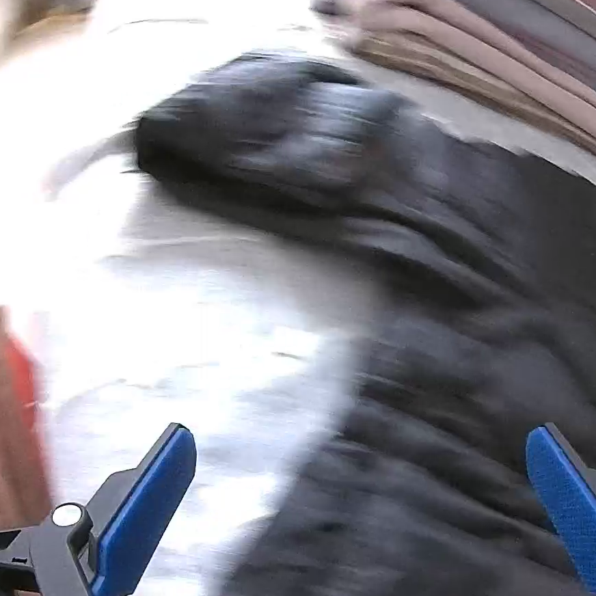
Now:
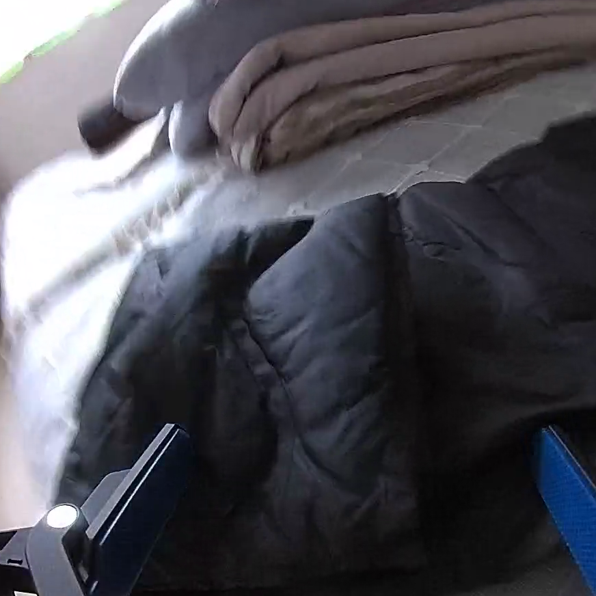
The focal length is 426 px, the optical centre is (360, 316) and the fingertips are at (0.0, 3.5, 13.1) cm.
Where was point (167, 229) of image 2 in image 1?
[276, 37]
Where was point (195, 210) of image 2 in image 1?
[301, 42]
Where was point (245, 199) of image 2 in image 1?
[337, 58]
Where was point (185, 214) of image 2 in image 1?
[293, 40]
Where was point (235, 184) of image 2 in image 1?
[336, 48]
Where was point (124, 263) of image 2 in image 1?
[228, 39]
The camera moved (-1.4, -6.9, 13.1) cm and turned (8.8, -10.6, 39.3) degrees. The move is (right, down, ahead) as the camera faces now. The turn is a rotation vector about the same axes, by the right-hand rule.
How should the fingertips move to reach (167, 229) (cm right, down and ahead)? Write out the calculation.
In image 1: (276, 37)
Lens distortion: too large to triangulate
Depth ≈ 31.3 cm
Right of the camera ≈ -15.6 cm
Down from the camera ≈ -7.0 cm
From the fingertips = (right, down, depth) - fingertips = (-15.6, -7.0, 31.3) - (0.0, 3.5, 13.1) = (-15.6, -10.5, 18.2) cm
If I closed now, would that point be between the fingertips? no
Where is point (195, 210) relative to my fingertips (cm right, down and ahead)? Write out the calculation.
In image 1: (301, 42)
Lens distortion: too large to triangulate
Depth ≈ 32.0 cm
Right of the camera ≈ -13.4 cm
Down from the camera ≈ -8.7 cm
From the fingertips = (right, down, depth) - fingertips = (-13.4, -8.7, 32.0) - (0.0, 3.5, 13.1) = (-13.4, -12.2, 18.9) cm
If I closed now, would that point be between the fingertips? no
